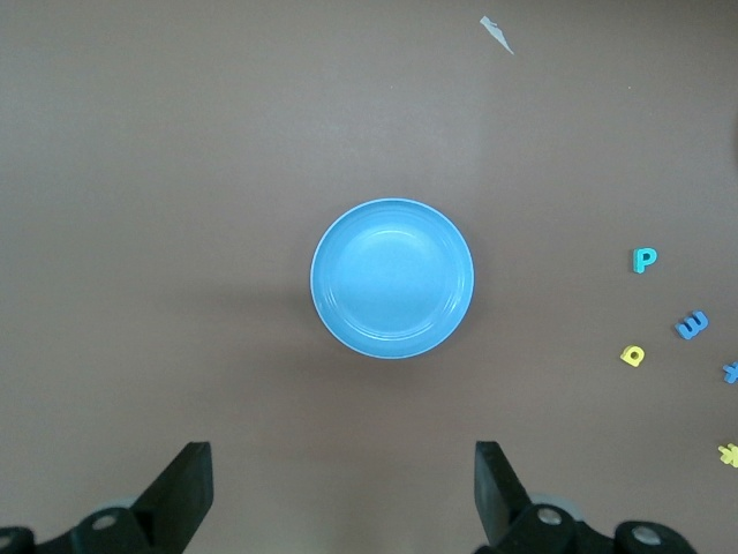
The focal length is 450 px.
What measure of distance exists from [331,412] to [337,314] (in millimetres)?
139

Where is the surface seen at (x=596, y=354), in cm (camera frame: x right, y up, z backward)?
(29.6, -9.6, -58.7)

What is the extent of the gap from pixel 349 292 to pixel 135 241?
274mm

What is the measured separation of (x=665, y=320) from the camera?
581 millimetres

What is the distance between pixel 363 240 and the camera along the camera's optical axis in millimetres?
551

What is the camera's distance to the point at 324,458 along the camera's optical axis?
23.84 inches

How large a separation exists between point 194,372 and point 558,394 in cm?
48.3

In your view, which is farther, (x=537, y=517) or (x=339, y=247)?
(x=339, y=247)

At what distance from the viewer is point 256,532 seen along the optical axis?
62.3 centimetres

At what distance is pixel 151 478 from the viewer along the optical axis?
604mm

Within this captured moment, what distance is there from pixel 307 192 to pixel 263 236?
77mm

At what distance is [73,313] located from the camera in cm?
56.7

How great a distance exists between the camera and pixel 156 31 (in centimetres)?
51.4

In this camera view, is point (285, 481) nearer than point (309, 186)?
No

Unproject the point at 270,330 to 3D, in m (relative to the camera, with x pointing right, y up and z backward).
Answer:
(-0.131, -0.062, -0.574)

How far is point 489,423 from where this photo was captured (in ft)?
1.969

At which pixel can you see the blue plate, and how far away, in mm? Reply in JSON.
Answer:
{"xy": [392, 278], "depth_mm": 559}

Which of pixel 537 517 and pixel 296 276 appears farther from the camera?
pixel 296 276
